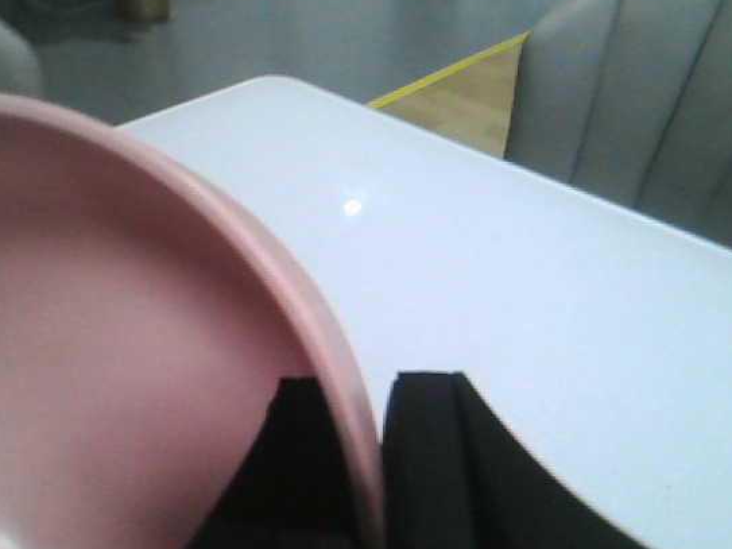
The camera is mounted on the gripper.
- pixel [463, 367] further than 21 centimetres from cam
Reply YES or NO.
- YES
- is pixel [302, 506] nearer to camera compared to pixel [440, 390]
Reply YES or NO.
- YES
- How far into the scene is pixel [239, 408], counting from the camera?
- about 15.2 centimetres
